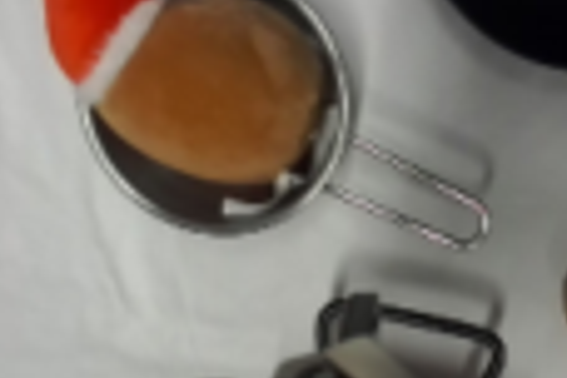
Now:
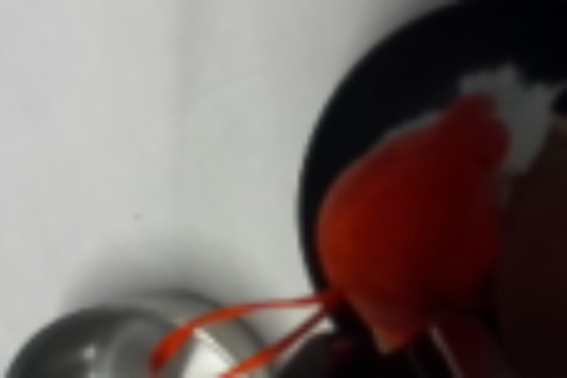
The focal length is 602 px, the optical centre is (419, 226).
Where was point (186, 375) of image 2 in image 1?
hidden
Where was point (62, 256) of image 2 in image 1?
out of view
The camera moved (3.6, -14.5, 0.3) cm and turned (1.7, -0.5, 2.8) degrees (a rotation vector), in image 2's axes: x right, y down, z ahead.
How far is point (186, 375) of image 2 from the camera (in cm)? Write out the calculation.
Same point in image 1: hidden, so can't triangulate
Depth ~ 32.8 cm
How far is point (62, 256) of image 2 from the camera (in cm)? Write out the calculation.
Same point in image 1: out of view, so can't triangulate
Depth ~ 31.9 cm
